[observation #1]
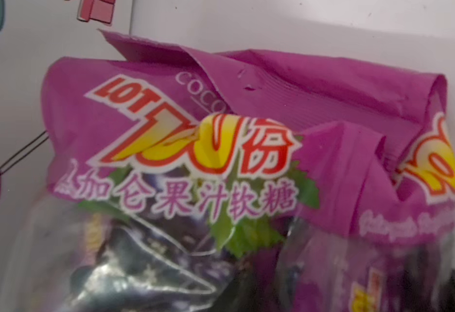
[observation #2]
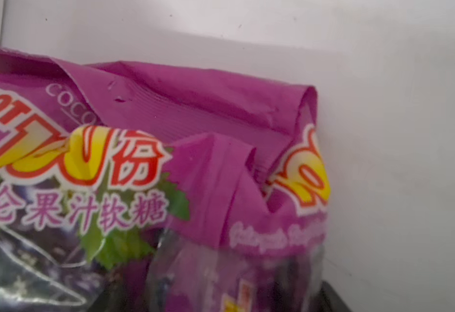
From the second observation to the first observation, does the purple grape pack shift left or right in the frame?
right
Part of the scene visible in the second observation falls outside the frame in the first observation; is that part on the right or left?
right
